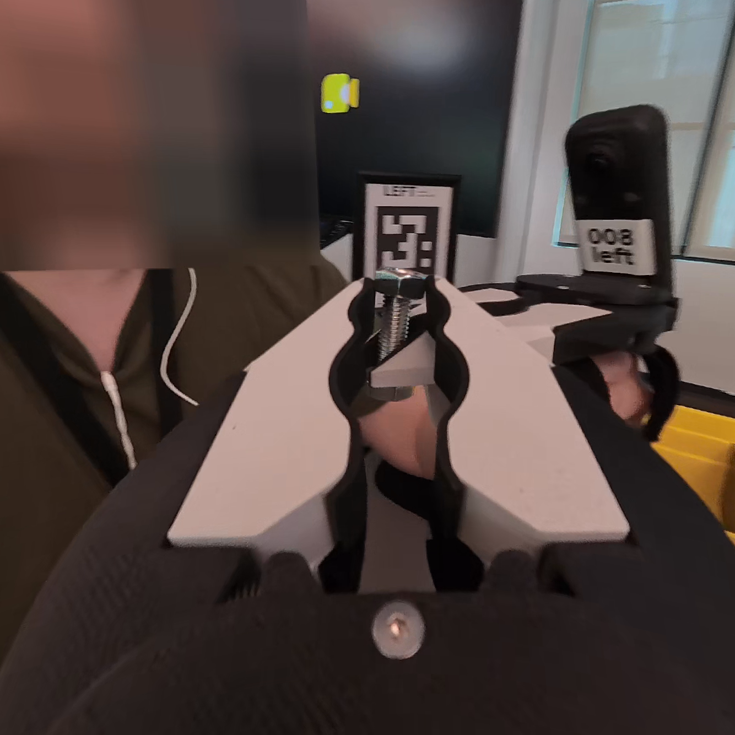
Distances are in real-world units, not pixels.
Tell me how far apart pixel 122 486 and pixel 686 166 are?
9.855 feet

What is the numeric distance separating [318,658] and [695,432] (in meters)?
0.55

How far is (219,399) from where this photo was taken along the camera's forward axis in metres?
0.09

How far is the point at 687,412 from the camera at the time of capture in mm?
464

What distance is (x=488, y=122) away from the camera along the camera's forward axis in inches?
51.68

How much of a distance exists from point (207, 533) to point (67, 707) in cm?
2.1

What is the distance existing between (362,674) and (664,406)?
20.3cm

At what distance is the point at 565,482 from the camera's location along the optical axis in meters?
0.07

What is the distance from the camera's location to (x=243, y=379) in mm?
96

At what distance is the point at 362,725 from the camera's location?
0.156ft

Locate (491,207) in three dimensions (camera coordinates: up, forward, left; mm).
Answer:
(535, 1386, -415)

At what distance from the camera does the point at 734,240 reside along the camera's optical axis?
85.62 inches

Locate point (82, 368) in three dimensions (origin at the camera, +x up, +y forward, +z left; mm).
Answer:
(2, 294, 174)

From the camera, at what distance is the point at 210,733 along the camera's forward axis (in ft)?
0.16

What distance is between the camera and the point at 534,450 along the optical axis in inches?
2.99

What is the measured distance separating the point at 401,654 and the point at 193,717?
22 mm

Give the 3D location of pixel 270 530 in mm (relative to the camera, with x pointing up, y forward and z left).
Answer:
(-23, 69, 13)
